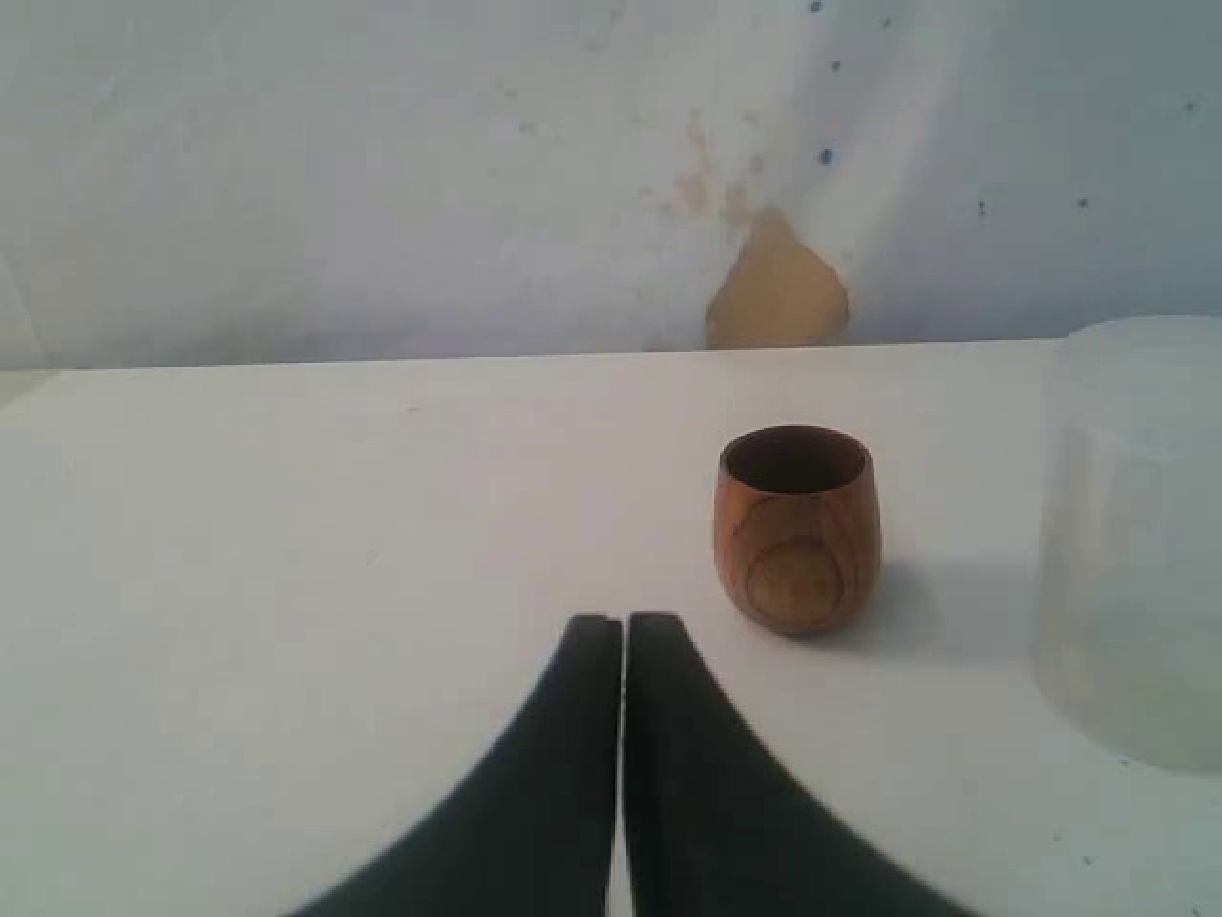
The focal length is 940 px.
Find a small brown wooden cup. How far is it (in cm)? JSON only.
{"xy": [795, 514], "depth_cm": 38.7}
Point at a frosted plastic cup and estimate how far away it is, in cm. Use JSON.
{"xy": [1131, 545], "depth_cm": 45.6}
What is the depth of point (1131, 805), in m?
0.329
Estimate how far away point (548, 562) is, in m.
0.494
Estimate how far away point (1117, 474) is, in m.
0.523
